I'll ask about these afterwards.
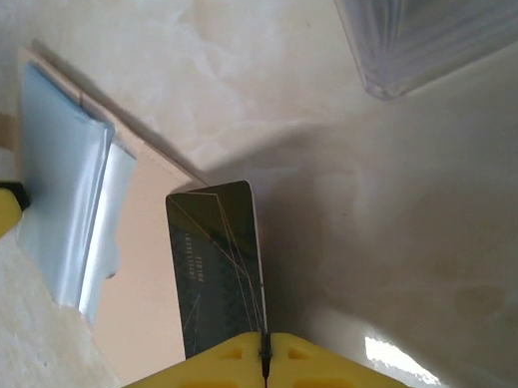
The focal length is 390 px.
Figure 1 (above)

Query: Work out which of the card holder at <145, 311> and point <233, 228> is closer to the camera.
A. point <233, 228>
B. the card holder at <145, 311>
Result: A
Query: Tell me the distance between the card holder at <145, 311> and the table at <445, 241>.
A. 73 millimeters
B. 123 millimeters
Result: B
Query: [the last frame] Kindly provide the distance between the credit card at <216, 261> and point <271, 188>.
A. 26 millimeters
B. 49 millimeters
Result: A
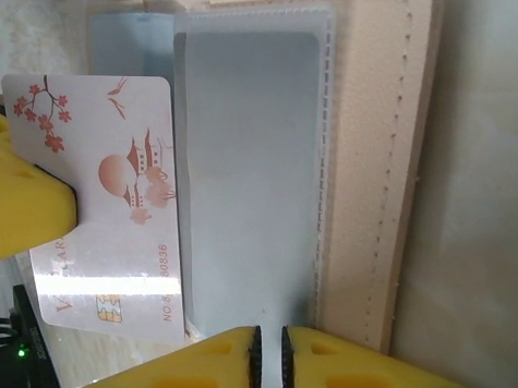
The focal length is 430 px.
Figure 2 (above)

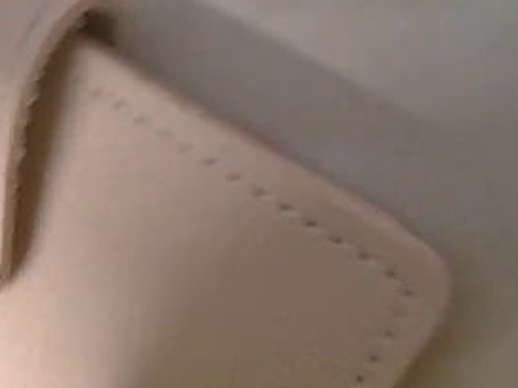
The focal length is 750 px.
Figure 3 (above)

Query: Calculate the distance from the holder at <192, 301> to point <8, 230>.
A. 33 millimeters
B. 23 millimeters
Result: B
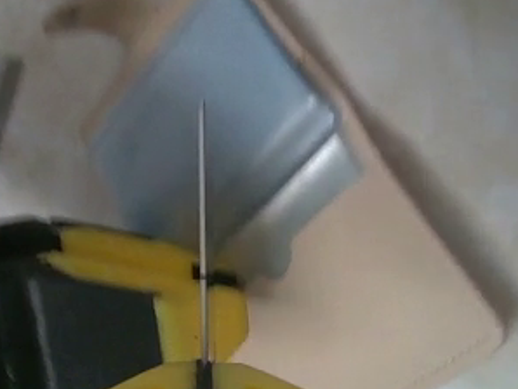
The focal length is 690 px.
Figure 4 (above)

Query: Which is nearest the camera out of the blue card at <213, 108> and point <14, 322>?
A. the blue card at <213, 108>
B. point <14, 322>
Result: B
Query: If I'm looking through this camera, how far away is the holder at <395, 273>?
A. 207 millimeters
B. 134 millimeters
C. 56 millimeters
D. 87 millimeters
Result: A
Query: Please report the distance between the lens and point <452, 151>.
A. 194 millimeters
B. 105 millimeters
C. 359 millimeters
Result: A
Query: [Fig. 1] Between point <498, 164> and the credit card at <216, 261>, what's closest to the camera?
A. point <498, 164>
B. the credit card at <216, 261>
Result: A
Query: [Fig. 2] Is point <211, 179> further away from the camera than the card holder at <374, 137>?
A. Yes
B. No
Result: A
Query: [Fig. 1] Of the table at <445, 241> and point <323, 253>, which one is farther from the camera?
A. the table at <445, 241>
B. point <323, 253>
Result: B
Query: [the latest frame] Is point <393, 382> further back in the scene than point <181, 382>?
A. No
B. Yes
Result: B
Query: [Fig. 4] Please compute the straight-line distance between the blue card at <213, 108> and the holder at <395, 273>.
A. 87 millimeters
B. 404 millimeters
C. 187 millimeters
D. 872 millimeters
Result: A
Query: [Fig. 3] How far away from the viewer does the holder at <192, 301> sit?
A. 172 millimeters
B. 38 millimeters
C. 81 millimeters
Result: C
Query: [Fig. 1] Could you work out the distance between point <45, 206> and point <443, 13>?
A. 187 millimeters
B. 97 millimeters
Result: A
